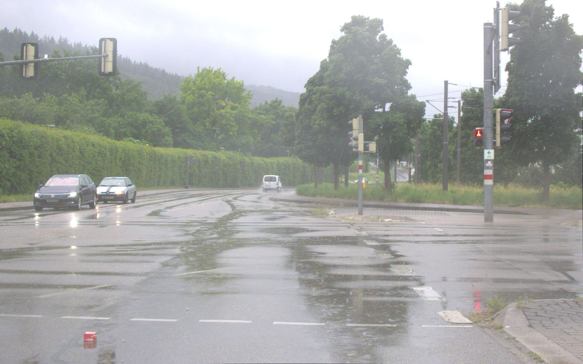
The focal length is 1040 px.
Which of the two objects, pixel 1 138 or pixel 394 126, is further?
pixel 394 126

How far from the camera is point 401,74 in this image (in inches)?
2074

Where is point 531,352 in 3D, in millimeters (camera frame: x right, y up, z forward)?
(2004, -1431, 8611)

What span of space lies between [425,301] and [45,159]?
46436 millimetres

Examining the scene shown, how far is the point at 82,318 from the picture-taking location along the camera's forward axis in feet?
34.1

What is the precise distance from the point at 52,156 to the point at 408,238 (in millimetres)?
38178

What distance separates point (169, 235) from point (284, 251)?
4.84 metres

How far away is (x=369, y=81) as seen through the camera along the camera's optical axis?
173 feet

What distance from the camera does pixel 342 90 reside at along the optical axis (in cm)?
5303

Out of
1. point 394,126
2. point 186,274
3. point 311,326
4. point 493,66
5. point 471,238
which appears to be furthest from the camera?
point 394,126

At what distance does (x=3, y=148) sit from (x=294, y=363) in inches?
1802

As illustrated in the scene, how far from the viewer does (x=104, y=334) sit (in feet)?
30.2

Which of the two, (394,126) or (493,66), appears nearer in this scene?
(493,66)

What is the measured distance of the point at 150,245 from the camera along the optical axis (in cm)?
2033

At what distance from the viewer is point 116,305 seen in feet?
37.8

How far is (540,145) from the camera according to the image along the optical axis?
45.3 metres

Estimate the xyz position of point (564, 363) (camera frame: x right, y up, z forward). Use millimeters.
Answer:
(2135, -1431, 8081)

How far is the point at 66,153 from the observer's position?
60690mm

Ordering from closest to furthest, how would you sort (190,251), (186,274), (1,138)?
(186,274)
(190,251)
(1,138)

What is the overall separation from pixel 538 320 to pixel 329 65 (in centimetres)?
5515

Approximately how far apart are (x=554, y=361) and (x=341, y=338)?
195 cm

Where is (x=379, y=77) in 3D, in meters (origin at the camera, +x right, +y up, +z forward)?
(4.53, 5.05, 52.24)

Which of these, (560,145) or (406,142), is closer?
(560,145)
